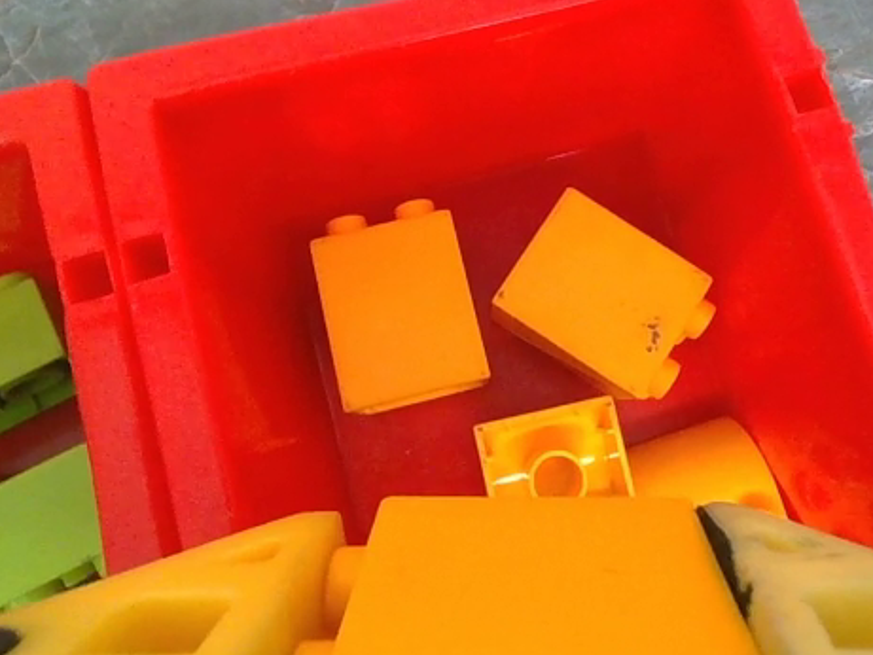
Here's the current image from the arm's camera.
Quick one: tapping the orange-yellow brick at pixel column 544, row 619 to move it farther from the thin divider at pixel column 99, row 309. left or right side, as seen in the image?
Left.

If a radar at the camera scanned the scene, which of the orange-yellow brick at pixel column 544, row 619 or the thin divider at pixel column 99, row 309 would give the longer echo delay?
The thin divider.

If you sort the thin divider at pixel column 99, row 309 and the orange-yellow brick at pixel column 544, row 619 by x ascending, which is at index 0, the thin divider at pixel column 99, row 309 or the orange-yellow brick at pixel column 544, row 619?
The thin divider.

